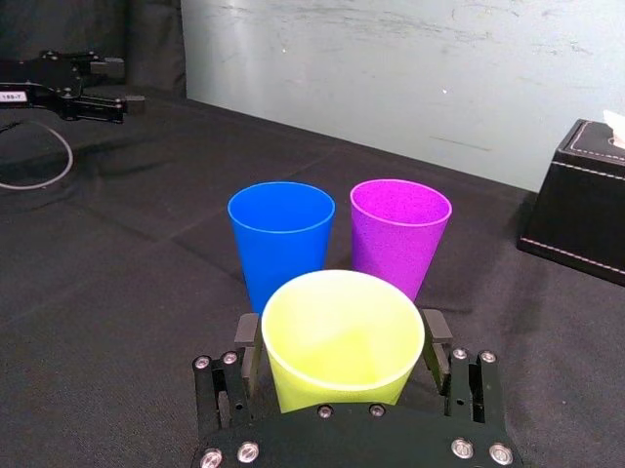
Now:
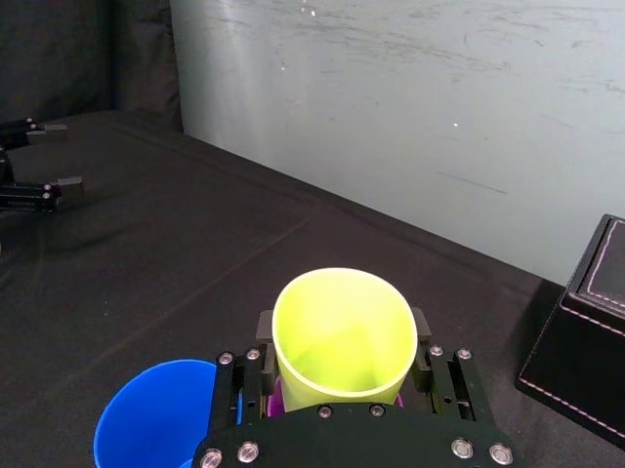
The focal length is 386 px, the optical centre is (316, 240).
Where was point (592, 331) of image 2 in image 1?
[576, 177]
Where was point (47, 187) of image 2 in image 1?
[118, 101]
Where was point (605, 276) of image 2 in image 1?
[584, 142]
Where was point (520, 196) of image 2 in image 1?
[502, 151]
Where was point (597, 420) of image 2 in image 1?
[581, 257]
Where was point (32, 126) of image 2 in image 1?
[95, 57]
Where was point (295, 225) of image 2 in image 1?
[317, 158]
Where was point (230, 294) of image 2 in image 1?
hidden
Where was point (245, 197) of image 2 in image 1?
[268, 141]
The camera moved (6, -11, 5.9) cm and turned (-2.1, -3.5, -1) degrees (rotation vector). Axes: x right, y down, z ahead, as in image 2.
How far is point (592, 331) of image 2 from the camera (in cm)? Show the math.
Match in image 1: (576, 177)
Lens distortion: small
Without the rotation = (576, 177) rotated by (2.1, 3.5, 1) degrees = (615, 164)
Parallax in y = 164 - 331 = -167 px
Pixels from centre = 164 - 240 = -76 px
Depth = (focal length * move down - pixels from centre * move ahead) / parallax = (386 * (-11) - (-76) * 5.9) / (-167) = (-4246 - (-448.4)) / (-167) = -3797.6 / (-167) = 22.7 cm
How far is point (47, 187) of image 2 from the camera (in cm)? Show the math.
Match in image 1: (118, 101)
Lens distortion: small
Without the rotation = (118, 101) rotated by (2.1, 3.5, 1) degrees = (147, 86)
Parallax in y = 86 - 187 = -101 px
Pixels from centre = 86 - 240 = -154 px
Depth = (focal length * move down - pixels from centre * move ahead) / parallax = (386 * (-11) - (-154) * 5.9) / (-101) = (-4246 - (-908.6)) / (-101) = -3337.4 / (-101) = 33.0 cm
